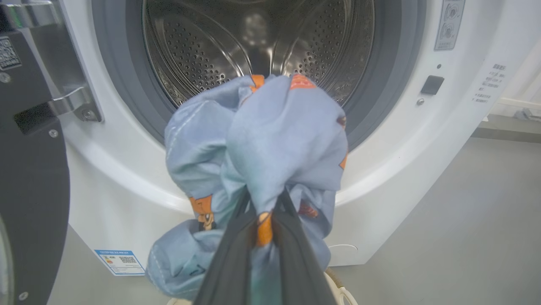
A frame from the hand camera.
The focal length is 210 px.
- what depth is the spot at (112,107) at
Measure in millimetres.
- Approximately 218 millimetres.
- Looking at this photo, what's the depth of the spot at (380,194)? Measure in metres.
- Estimated at 0.330 metres.
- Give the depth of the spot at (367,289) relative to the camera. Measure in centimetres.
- About 46.4 centimetres.
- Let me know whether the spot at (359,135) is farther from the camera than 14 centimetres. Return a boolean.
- True
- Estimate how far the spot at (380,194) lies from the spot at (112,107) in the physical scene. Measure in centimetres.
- My estimate is 38.6 centimetres.
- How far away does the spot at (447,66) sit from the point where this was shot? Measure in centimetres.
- 22.6 centimetres.
